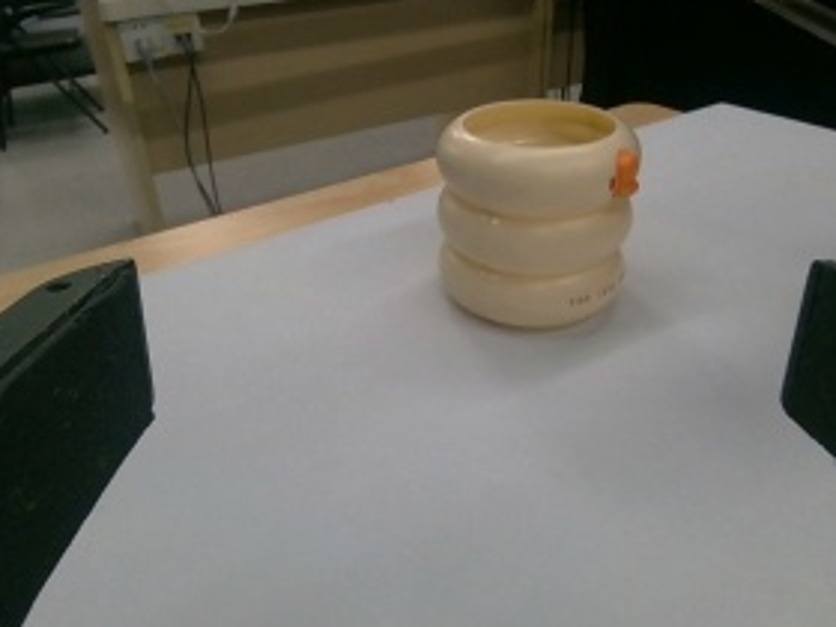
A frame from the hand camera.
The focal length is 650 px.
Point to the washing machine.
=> I can't spot any washing machine.
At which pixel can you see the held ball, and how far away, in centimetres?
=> The camera can't see the held ball from here.
